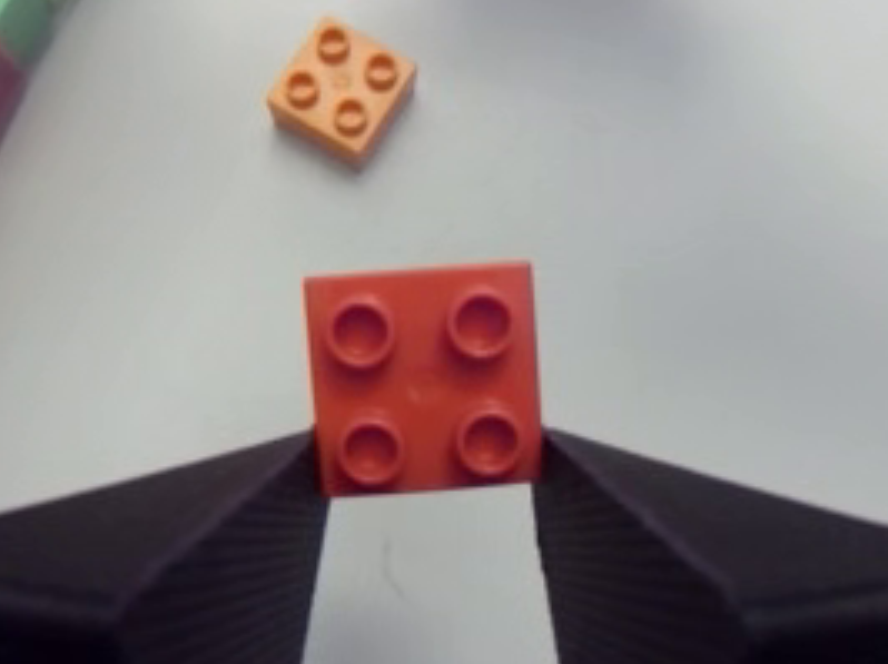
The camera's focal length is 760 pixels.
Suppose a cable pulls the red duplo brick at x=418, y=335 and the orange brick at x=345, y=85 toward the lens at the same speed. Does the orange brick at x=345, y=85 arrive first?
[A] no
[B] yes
A

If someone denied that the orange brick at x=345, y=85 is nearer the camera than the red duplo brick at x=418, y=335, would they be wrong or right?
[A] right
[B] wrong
A

